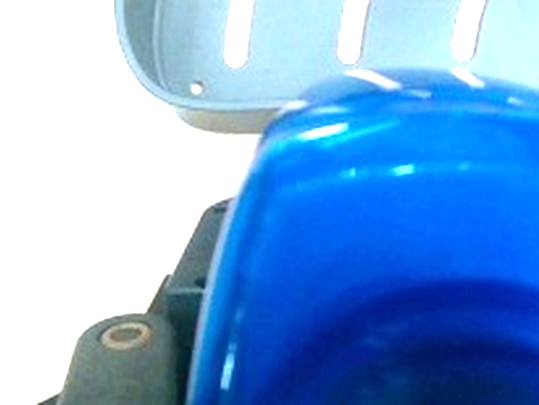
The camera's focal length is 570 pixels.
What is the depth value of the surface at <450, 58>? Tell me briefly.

Roughly 20.1 cm from the viewpoint.

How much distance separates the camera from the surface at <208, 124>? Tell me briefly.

Around 20.3 cm.

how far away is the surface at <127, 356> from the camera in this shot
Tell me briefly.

About 7.1 cm from the camera.

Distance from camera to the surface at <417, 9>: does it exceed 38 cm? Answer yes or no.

No.

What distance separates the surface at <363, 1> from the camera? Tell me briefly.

20.4 cm from the camera.

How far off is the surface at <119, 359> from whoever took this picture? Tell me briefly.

Somewhere near 7.1 cm.

